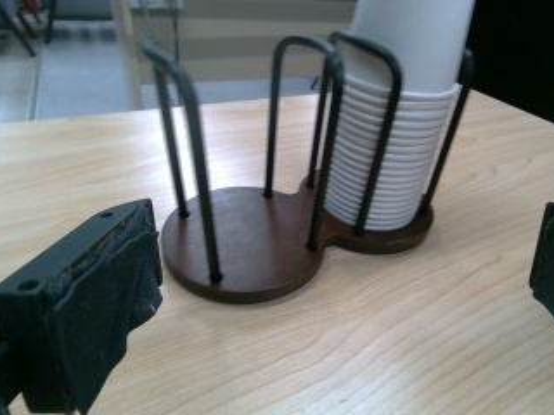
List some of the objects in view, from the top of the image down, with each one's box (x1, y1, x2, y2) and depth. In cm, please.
white paper cup: [345, 0, 474, 93]; 19.7 cm
wooden cup holder: [144, 31, 473, 303]; 23.8 cm
white paper cup: [345, 73, 459, 104]; 21.3 cm
white paper cup: [341, 95, 452, 124]; 22.3 cm
white paper cup: [341, 105, 448, 131]; 22.9 cm
white paper cup: [338, 114, 447, 145]; 23.2 cm
white paper cup: [341, 137, 436, 163]; 23.3 cm
white paper cup: [336, 142, 433, 175]; 23.4 cm
white paper cup: [331, 169, 428, 194]; 24.9 cm
white paper cup: [332, 180, 412, 214]; 25.1 cm
white paper cup: [325, 192, 422, 232]; 25.9 cm

